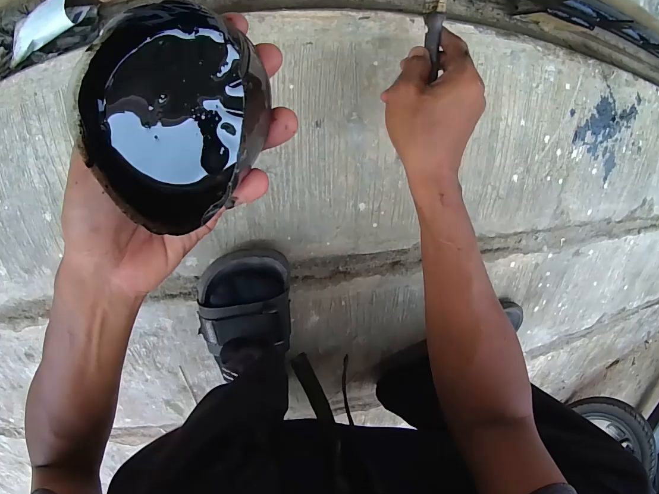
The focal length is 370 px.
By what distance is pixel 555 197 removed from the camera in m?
0.49

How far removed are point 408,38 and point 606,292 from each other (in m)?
0.74

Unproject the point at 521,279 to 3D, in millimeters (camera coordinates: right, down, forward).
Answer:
(327, 52, 565)

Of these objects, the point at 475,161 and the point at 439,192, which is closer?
the point at 439,192

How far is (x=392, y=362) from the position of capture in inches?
22.75

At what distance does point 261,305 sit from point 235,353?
0.207 feet

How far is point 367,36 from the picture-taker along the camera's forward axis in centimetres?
32.3

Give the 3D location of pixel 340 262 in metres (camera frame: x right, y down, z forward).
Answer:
(0.015, 0.020, 0.473)

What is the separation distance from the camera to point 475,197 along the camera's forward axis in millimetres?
455

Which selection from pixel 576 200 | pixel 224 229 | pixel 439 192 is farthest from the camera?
pixel 576 200

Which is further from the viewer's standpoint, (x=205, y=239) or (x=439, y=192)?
(x=205, y=239)

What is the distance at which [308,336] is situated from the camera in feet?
1.71

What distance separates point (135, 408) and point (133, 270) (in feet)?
1.69

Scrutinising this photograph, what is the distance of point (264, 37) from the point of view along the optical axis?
0.998ft

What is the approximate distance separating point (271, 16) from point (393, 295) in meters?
0.39

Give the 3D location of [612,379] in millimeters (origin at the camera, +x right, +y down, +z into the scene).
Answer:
(1030, 469, 974)

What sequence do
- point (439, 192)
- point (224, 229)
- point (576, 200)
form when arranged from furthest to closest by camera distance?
point (576, 200), point (224, 229), point (439, 192)

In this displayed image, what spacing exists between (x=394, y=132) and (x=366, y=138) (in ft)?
0.41

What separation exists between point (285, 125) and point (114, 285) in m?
0.12

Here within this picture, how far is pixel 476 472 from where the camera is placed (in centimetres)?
24.8

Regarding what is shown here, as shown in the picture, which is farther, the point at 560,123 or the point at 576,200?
the point at 576,200

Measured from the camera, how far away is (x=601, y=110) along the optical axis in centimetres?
41.3

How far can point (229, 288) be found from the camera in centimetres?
40.4
